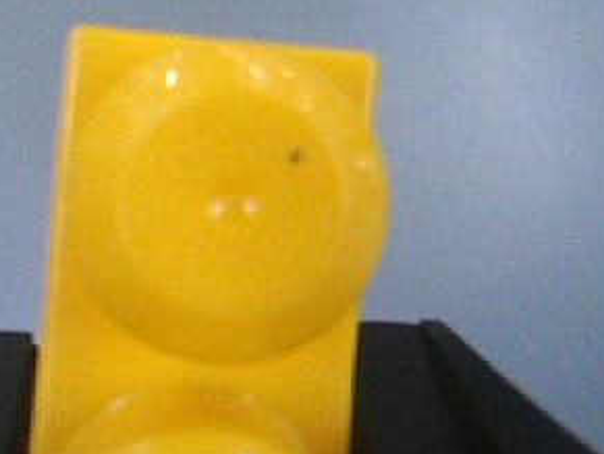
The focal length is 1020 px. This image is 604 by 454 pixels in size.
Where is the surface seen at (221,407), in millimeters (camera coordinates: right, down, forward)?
(-8, 17, 100)

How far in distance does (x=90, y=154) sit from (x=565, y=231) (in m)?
1.153

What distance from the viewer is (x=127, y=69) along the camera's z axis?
0.099 meters

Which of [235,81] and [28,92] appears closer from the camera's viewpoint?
[235,81]

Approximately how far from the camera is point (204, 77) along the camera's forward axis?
9.5 centimetres

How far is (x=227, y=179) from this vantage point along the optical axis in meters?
0.094

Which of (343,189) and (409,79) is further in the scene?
(409,79)

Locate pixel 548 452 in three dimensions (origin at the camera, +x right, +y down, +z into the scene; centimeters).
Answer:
(2.1, 1.9, 9.5)

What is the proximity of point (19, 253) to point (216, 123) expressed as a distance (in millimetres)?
1050

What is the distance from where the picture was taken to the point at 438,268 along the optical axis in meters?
1.167

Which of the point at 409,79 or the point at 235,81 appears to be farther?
the point at 409,79

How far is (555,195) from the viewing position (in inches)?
47.83

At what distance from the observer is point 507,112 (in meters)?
1.242

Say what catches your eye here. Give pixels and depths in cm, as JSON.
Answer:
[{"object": "yellow brick", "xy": [214, 247], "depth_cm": 9.4}]

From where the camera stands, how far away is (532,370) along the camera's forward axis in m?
1.139

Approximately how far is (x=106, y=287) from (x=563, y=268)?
3.723ft

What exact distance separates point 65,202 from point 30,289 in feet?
3.388

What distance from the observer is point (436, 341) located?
0.369 feet
